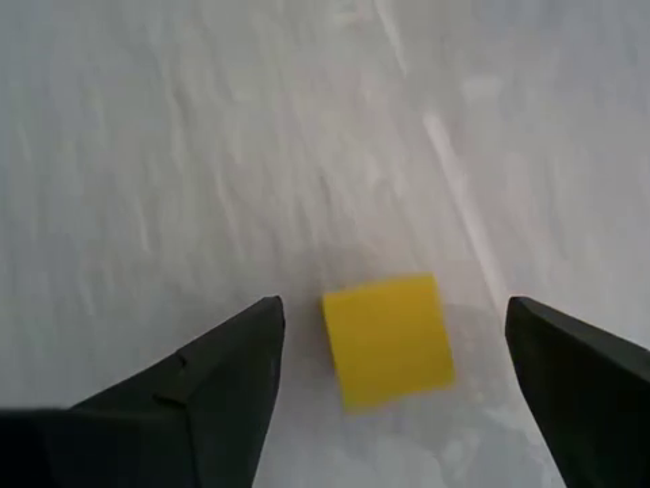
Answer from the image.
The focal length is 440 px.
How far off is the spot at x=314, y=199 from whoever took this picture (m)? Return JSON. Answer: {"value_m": 0.147}
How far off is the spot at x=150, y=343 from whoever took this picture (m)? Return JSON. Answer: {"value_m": 0.143}
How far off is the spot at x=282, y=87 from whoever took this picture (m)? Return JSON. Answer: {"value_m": 0.152}
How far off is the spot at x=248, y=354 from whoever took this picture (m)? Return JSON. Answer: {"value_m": 0.081}
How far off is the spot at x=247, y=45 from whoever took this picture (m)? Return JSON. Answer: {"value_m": 0.153}
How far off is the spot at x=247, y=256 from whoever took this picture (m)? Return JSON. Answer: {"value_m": 0.146}
